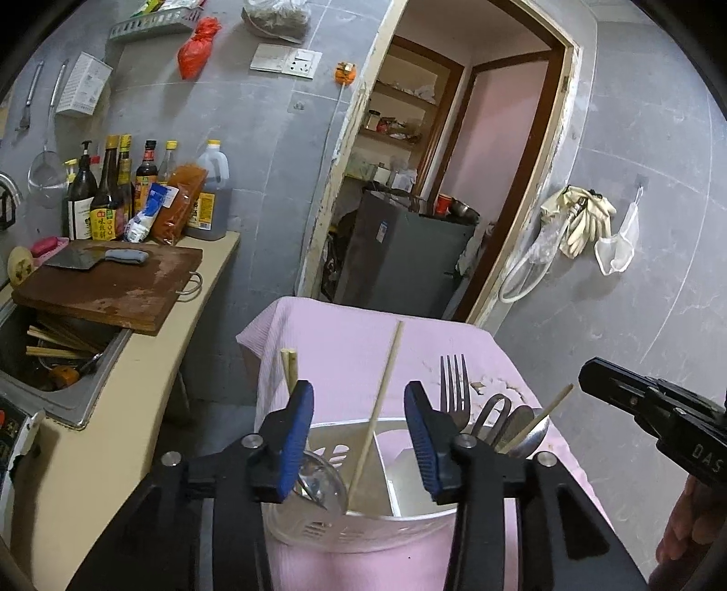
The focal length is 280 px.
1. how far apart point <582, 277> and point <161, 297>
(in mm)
~1145 millimeters
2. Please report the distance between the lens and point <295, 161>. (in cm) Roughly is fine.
Roughly 64 centimeters from the viewpoint.
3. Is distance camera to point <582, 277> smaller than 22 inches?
no
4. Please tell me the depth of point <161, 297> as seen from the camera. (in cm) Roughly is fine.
It's 34 centimeters away.
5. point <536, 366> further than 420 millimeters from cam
yes
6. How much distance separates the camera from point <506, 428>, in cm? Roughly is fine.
Point <506, 428> sits about 19 centimeters away.
